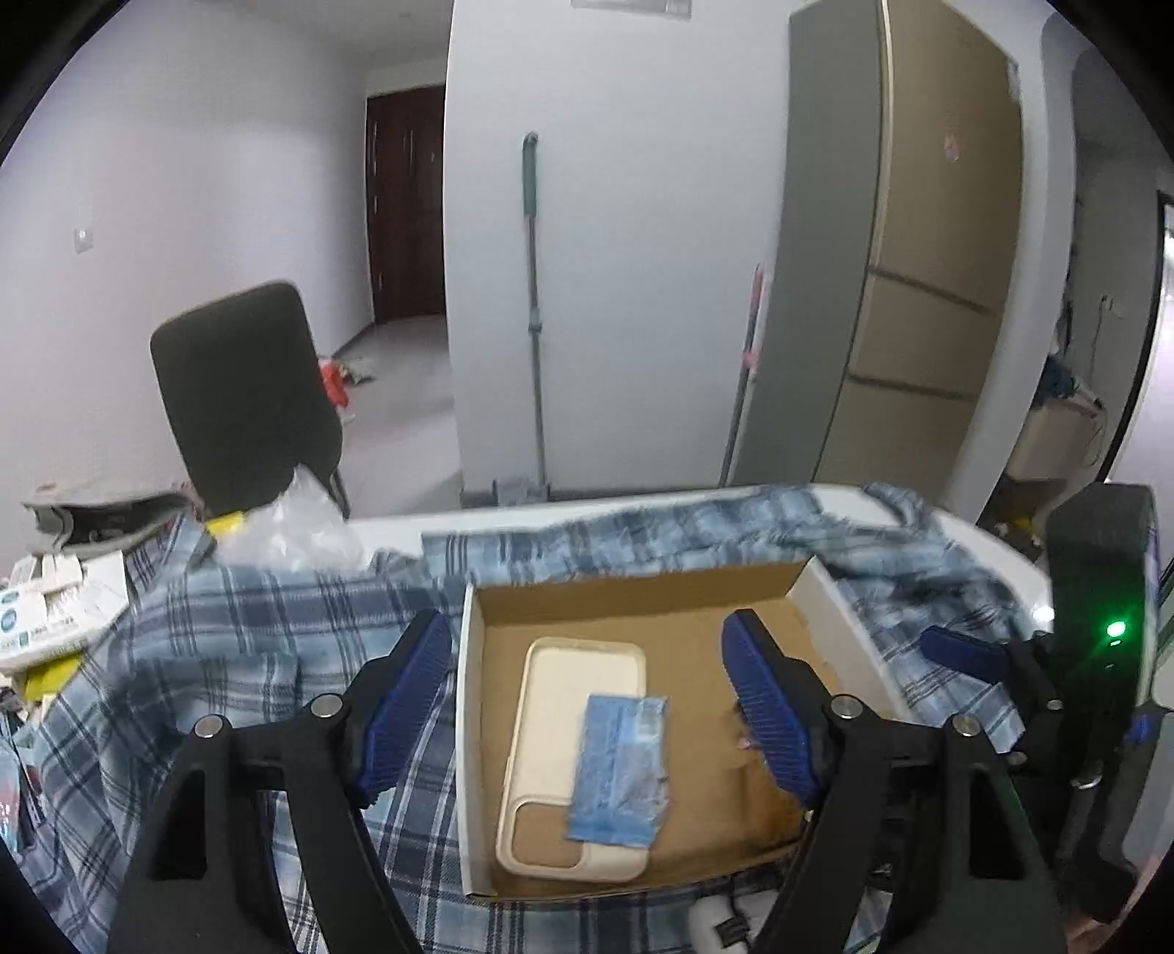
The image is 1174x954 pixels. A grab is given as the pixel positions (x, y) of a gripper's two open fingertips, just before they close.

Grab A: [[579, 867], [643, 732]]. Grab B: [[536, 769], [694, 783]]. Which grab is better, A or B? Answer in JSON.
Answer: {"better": "B", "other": "finger_hits_object"}

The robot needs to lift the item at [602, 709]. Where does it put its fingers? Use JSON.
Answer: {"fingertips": [[555, 769], [678, 783]]}

